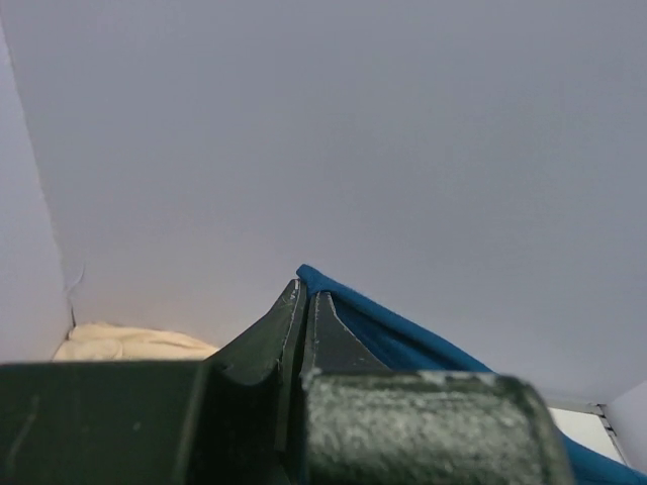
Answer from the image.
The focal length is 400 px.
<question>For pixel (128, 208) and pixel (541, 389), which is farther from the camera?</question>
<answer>pixel (541, 389)</answer>
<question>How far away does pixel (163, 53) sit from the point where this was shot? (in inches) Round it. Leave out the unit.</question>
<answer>16</answer>
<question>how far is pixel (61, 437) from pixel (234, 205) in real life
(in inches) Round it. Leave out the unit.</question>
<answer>20</answer>
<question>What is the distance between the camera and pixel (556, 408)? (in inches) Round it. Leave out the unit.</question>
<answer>35</answer>
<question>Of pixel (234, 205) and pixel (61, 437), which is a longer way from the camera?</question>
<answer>pixel (234, 205)</answer>
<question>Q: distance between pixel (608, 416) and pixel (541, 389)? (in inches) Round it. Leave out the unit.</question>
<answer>8</answer>
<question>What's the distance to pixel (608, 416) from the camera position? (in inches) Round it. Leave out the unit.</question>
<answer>37</answer>
